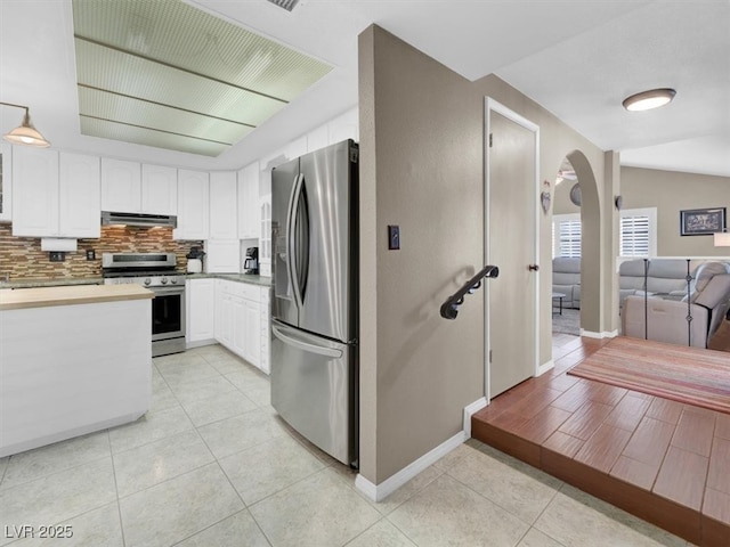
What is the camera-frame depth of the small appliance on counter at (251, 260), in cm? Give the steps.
Edge pixels: (251, 247), (251, 274)
Actual size across the line of sight ≈ 38.0 cm
Size in pixels = 274 - 247 = 27 px
Focal length ≈ 340 px
Distance from the camera = focal length × actual size / size in pixels = 340 × 38.0 / 27 = 478.5 cm
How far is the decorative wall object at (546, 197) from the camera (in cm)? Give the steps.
Edge pixels: (545, 180), (545, 215)
Actual size across the line of sight ≈ 31.8 cm
Size in pixels = 215 - 180 = 35 px
Distance from the camera = focal length × actual size / size in pixels = 340 × 31.8 / 35 = 308.9 cm
